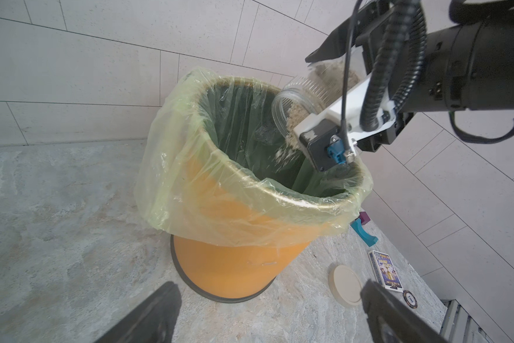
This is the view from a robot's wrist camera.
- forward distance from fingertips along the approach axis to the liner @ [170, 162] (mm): 105
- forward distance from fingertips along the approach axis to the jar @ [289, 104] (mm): 175
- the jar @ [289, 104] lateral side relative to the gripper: right
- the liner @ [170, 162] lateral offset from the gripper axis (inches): left 3.7
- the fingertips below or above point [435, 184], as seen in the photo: below
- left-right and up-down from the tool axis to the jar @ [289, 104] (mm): right 19 / up 54
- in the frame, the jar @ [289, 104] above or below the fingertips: above
